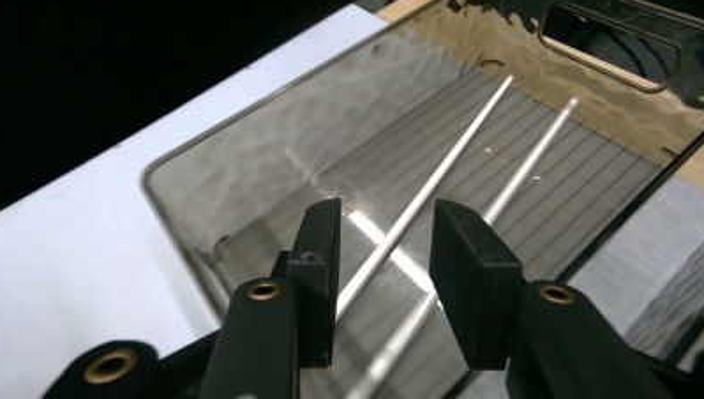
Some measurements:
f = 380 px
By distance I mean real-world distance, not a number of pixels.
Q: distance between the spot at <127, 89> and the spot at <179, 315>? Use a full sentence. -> Measured point to point, the spot at <127, 89> and the spot at <179, 315> are 29.3 cm apart.
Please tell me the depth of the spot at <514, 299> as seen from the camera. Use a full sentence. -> The distance between the lens and the spot at <514, 299> is 6.9 cm.
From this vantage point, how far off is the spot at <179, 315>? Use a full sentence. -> Measured from the camera, the spot at <179, 315> is 21.7 cm away.
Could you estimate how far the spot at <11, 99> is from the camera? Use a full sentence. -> The estimated depth of the spot at <11, 99> from the camera is 34.3 cm.
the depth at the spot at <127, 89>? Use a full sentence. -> The spot at <127, 89> has a depth from the camera of 40.0 cm.
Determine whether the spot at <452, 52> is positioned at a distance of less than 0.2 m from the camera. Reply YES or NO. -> NO
